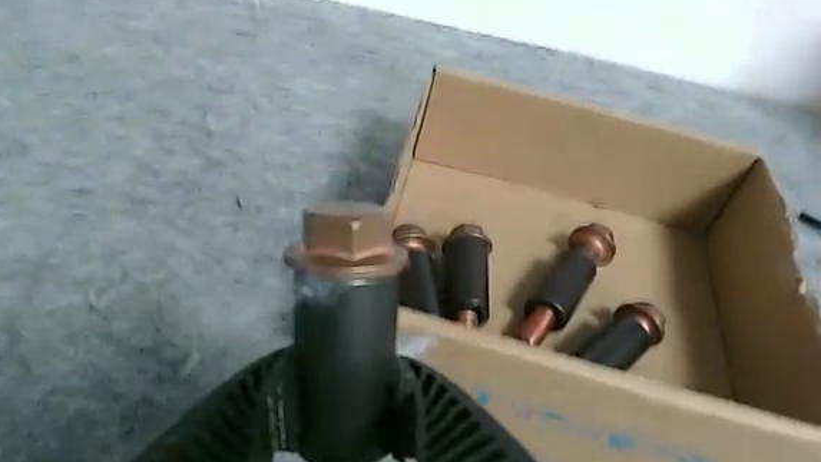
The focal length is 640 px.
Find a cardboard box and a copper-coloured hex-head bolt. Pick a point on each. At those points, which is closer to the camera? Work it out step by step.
Cardboard box: at (711, 418), depth ≈ 18.1 cm
Copper-coloured hex-head bolt: at (593, 248), depth ≈ 27.1 cm
Depths: 18.1 < 27.1
Closer: cardboard box
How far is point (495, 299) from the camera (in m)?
0.261
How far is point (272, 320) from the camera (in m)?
0.234
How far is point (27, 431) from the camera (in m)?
0.191
